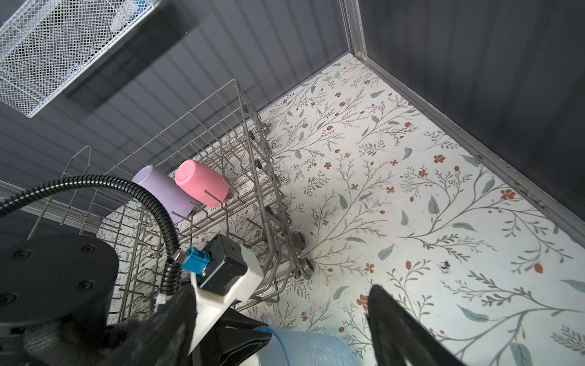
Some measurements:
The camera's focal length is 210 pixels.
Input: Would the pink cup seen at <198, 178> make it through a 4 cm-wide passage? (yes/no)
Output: No
